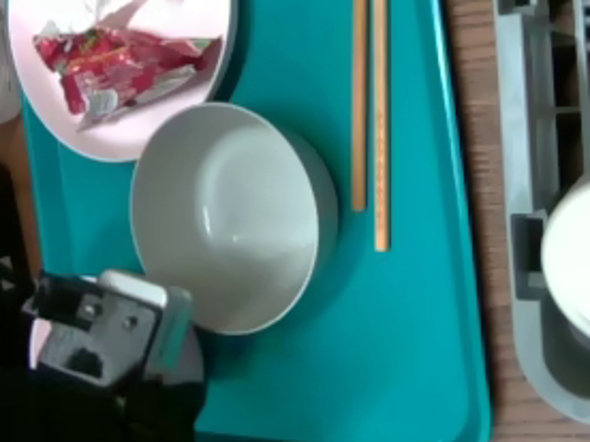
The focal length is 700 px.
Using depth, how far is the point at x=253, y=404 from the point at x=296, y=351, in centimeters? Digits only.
4.9
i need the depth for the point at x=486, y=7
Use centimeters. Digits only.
31.7
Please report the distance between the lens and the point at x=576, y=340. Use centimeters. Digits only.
24.3
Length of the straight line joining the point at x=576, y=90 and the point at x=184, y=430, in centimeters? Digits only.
23.6
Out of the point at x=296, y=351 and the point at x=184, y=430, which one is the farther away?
point at x=296, y=351
